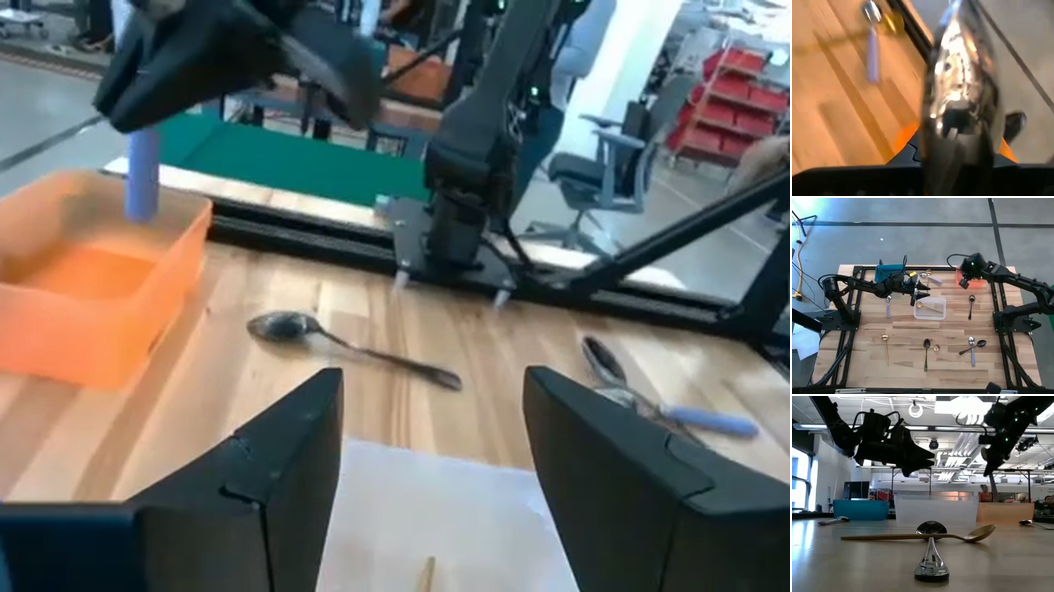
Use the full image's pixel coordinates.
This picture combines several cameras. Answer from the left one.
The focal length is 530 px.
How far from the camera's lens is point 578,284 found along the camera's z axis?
1.899 feet

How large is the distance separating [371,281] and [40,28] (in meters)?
5.849

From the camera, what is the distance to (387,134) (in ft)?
5.065

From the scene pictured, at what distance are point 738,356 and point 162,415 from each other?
581 millimetres

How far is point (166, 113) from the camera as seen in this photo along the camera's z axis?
26.0 centimetres

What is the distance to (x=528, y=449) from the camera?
370mm

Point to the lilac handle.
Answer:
(144, 182)

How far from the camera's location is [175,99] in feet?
0.843

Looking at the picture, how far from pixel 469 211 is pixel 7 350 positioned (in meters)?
0.393

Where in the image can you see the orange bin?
(41,280)

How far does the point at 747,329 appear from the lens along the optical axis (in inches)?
24.11

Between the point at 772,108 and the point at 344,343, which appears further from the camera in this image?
the point at 772,108

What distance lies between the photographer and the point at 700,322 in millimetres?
609

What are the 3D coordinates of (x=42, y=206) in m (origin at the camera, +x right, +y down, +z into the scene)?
(-0.274, -0.070, 0.410)

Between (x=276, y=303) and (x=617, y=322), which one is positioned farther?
(x=617, y=322)

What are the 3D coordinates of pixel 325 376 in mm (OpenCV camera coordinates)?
(-13, 15, 99)

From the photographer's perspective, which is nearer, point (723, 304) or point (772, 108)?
point (723, 304)

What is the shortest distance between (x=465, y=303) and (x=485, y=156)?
5.67 inches

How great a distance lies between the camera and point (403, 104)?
1637 millimetres
